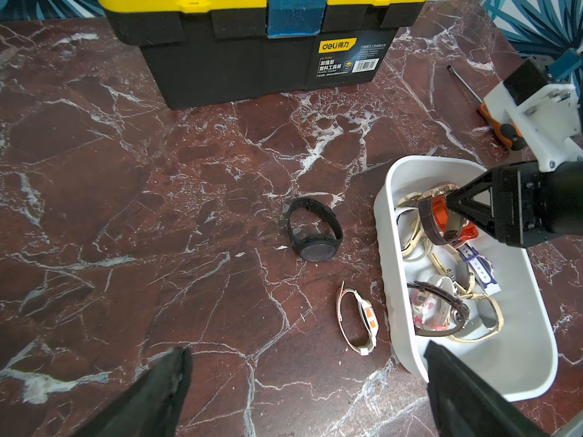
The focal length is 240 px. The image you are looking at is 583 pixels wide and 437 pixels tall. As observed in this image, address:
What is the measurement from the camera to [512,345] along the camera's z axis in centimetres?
25.5

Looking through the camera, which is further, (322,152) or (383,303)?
(322,152)

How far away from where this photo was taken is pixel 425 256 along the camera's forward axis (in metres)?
0.306

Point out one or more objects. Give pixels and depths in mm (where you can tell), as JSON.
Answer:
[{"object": "black watch", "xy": [314, 235]}, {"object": "white watch", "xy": [359, 322], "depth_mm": 282}]

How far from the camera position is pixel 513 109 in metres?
0.208

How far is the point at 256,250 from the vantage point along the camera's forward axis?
29.8 centimetres

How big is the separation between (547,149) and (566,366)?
28.6 centimetres

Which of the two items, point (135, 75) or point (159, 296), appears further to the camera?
point (135, 75)

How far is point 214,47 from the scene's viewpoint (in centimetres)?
28.0

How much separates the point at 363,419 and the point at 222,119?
38.4cm

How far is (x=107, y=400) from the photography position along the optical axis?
23.6cm

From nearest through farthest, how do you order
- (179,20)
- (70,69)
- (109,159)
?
(179,20), (109,159), (70,69)

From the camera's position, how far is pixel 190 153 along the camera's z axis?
0.331 metres

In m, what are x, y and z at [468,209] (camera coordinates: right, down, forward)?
(0.189, -0.009, 0.248)

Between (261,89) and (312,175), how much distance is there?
0.465ft

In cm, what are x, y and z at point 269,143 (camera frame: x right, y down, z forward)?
(-3.0, -10.0, 35.1)

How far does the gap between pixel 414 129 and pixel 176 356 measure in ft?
1.425

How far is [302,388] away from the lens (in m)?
0.254
